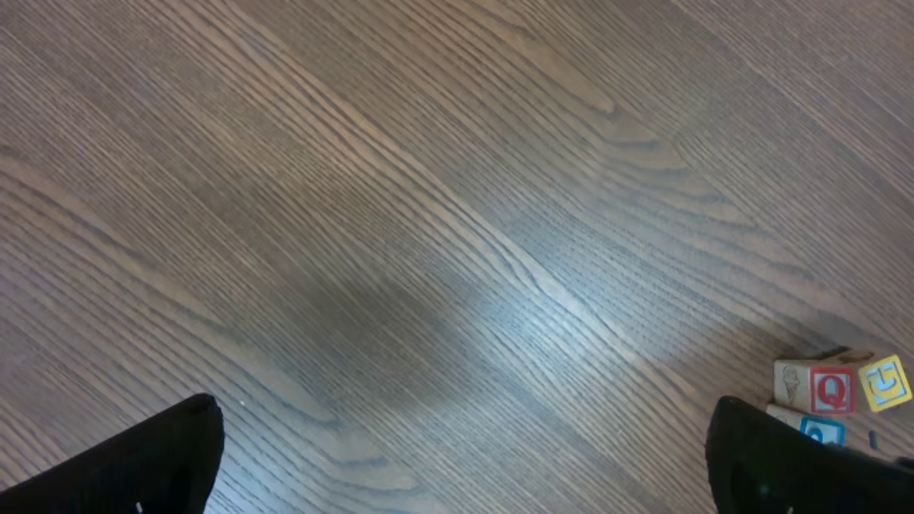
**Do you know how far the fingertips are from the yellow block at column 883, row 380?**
34.5 centimetres, roughly.

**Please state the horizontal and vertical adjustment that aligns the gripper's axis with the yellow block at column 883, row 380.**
Shift 27.5 centimetres to the right and 13.0 centimetres down.

